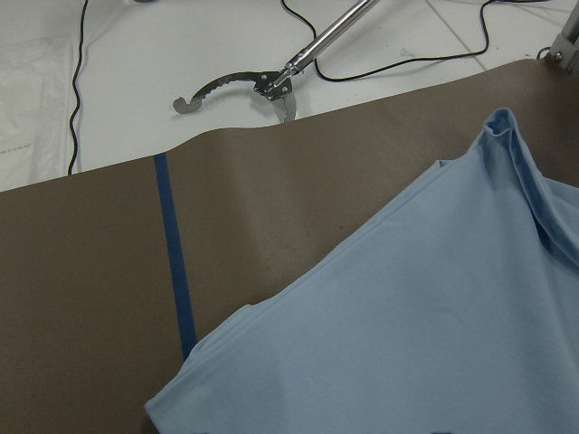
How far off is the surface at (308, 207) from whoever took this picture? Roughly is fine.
roughly 32 centimeters
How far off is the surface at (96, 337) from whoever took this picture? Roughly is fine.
roughly 27 centimeters
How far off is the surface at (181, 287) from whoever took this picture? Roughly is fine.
roughly 29 centimeters
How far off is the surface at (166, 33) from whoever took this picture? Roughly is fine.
roughly 62 centimeters
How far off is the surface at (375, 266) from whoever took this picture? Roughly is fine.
roughly 29 centimeters
